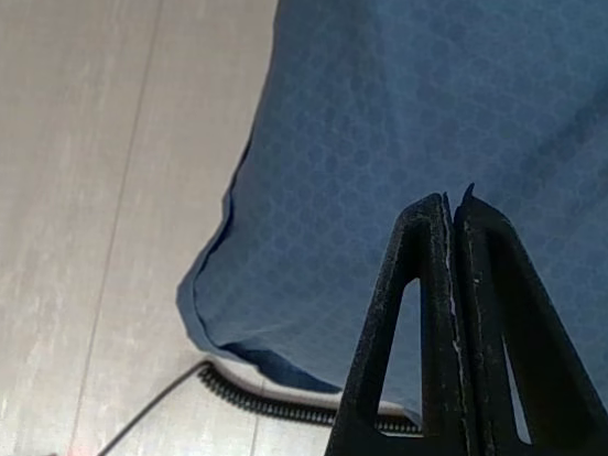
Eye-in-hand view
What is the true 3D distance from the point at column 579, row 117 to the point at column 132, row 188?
81.9 cm

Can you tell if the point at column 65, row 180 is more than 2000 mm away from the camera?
No

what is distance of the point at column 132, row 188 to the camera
99.8 cm

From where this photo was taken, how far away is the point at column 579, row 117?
24.4 cm

